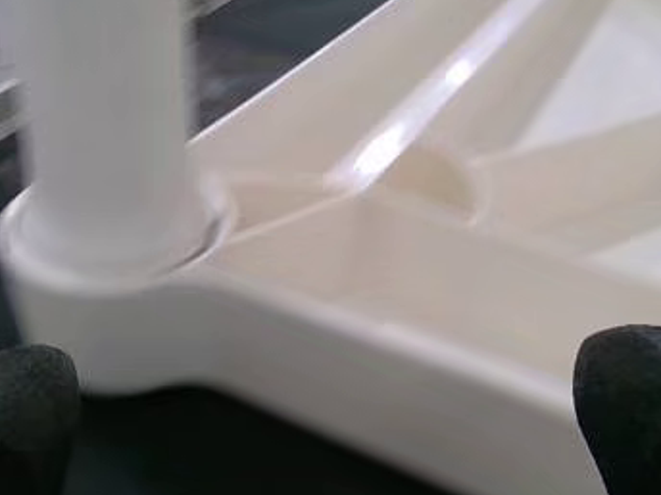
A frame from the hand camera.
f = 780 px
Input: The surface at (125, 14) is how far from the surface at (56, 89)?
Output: 0.019m
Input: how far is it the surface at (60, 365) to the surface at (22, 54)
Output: 0.069m
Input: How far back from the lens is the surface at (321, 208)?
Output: 0.182m
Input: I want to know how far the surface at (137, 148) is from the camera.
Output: 0.147m
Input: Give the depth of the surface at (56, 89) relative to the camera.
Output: 0.139m
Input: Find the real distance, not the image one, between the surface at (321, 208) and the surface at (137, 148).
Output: 0.050m
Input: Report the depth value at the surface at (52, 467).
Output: 0.086m
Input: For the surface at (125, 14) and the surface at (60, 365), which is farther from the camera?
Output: The surface at (125, 14)
